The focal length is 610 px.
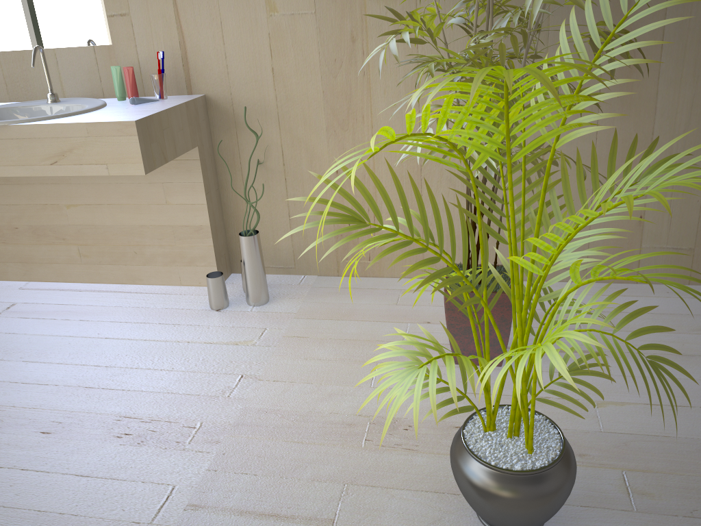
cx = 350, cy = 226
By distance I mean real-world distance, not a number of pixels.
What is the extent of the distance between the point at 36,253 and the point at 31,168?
0.76 m

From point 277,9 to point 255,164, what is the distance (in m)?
0.60

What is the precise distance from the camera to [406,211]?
1.08 metres

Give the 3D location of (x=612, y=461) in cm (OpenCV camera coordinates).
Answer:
(63, 57, 146)

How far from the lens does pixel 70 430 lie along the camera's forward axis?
1709mm

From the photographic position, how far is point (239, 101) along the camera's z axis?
2364 mm

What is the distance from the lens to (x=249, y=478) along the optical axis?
1.49m

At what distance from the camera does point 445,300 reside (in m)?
1.78

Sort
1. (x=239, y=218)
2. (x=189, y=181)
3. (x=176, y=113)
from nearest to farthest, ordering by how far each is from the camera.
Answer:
(x=176, y=113) → (x=189, y=181) → (x=239, y=218)

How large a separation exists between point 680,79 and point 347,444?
161cm

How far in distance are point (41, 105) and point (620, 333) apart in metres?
2.26

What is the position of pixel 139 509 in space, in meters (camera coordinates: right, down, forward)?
(-0.49, 0.66, 1.42)

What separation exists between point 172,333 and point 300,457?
33.5 inches

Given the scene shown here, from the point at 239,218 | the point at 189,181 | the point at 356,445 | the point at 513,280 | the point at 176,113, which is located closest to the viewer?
the point at 513,280

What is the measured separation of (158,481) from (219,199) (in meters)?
1.26

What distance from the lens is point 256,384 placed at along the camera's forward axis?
1856 mm

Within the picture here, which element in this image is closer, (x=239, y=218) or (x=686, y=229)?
(x=686, y=229)

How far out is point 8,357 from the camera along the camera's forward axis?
211 centimetres

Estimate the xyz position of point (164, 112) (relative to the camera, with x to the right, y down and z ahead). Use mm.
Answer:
(-636, -390, 2073)

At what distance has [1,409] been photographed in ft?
5.98

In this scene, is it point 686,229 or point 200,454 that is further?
point 686,229

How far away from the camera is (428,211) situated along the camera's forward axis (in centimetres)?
237
